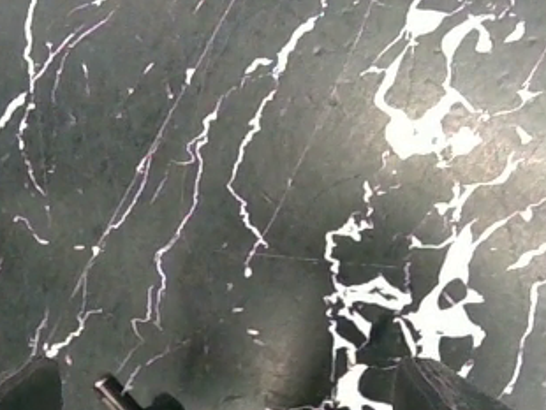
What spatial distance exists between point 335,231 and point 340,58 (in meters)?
0.047

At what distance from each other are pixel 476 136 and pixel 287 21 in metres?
0.061

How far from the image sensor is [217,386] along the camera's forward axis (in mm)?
204

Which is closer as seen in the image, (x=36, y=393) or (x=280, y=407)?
(x=36, y=393)

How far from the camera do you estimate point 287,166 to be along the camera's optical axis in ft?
0.656

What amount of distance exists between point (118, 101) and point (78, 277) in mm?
55

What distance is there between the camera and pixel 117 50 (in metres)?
0.209

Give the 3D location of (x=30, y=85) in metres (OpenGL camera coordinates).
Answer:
(-0.073, 0.036, -0.214)

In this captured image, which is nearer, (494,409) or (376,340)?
(494,409)

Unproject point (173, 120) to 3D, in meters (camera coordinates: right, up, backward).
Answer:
(-0.029, 0.024, -0.206)

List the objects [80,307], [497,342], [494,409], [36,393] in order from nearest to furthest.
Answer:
1. [494,409]
2. [36,393]
3. [497,342]
4. [80,307]

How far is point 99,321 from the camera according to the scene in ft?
0.691

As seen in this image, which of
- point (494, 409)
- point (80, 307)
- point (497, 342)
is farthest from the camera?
point (80, 307)

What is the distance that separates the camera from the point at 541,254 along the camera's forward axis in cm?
18.7

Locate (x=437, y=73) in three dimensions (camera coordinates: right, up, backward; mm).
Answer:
(44, 35, -192)

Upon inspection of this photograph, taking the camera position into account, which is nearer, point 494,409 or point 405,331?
point 494,409

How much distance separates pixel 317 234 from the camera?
0.198 m

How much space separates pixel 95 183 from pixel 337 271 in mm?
77

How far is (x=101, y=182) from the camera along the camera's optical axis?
21.0cm

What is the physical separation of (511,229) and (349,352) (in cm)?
5.6

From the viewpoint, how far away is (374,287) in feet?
0.641

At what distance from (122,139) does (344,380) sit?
9.6 cm

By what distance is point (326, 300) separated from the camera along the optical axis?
19.8 cm
